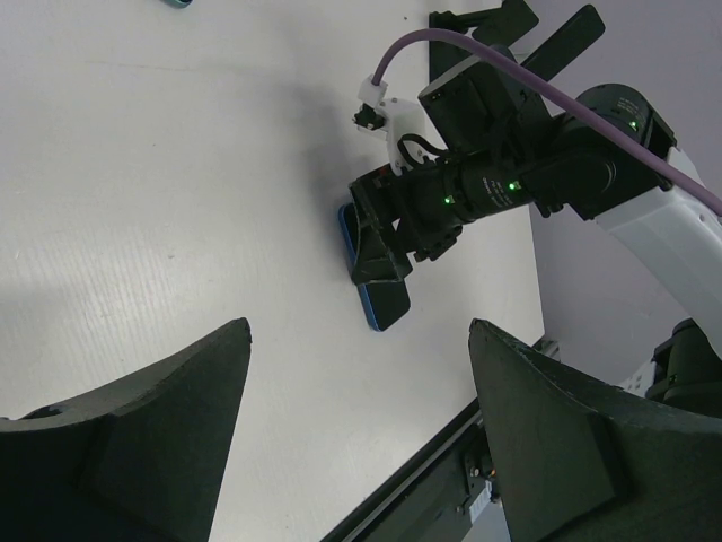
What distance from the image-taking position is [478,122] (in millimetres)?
322

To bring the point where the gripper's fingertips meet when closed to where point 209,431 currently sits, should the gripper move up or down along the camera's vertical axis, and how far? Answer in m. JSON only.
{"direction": "down", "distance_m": 0.021}

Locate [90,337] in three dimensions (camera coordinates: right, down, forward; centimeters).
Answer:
(-18.3, 3.9, 29.4)

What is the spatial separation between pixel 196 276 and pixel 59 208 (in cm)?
10.2

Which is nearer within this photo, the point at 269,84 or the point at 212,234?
the point at 212,234

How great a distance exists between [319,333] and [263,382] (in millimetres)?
76

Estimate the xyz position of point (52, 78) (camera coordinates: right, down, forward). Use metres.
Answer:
(-0.200, -0.128, 0.281)

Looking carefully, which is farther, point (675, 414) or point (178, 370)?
point (178, 370)

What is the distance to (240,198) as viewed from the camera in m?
0.38

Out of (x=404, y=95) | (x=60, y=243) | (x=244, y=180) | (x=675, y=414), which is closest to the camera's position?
(x=675, y=414)

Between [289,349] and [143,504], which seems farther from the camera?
[289,349]

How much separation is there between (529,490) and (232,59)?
0.39m

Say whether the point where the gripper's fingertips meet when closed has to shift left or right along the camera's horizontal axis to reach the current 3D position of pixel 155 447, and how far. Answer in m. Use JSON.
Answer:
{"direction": "left", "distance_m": 0.038}

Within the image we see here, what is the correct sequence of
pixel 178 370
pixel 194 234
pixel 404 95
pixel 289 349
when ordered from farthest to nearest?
pixel 404 95 → pixel 289 349 → pixel 194 234 → pixel 178 370

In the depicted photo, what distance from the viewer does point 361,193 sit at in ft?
1.29

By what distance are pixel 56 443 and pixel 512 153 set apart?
1.046ft

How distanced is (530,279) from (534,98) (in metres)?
0.55

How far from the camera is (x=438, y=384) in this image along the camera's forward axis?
1.926 ft

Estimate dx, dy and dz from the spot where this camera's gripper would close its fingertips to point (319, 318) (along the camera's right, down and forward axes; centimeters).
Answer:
(-4.2, 2.3, 29.1)

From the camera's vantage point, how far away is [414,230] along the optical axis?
15.79 inches

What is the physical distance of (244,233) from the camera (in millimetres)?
381

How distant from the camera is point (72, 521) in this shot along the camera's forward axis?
6.4 centimetres

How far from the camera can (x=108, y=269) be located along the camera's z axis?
30.2 centimetres

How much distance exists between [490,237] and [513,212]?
0.10 m

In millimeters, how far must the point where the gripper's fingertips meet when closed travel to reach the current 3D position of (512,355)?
57

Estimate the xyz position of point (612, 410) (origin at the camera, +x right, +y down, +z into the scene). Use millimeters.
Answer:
(41, 22, 73)

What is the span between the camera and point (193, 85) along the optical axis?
35.0 cm
